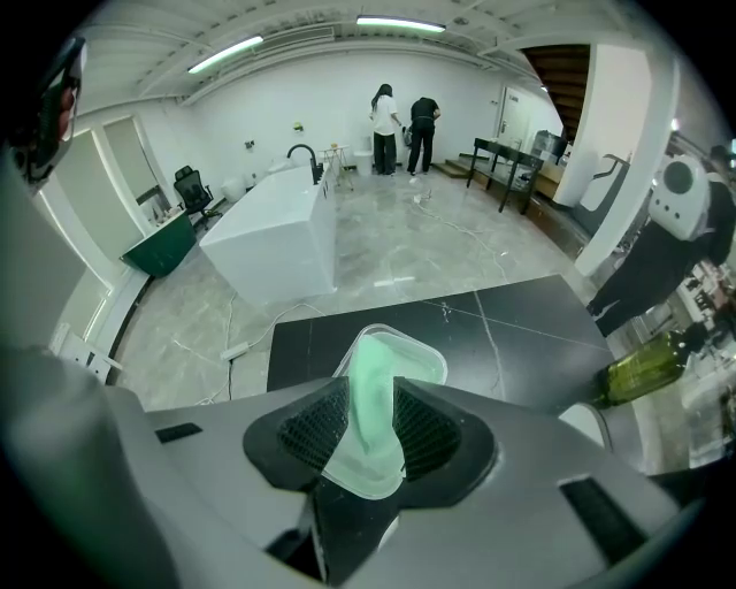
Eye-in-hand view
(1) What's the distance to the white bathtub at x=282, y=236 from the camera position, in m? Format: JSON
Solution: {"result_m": 0.81}
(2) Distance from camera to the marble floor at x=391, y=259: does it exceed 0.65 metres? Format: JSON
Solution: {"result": true}
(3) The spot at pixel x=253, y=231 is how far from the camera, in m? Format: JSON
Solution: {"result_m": 0.76}
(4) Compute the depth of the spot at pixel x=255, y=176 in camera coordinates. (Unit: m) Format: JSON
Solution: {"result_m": 3.11}
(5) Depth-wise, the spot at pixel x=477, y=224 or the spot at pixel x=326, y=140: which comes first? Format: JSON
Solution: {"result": "spot at pixel x=477, y=224"}
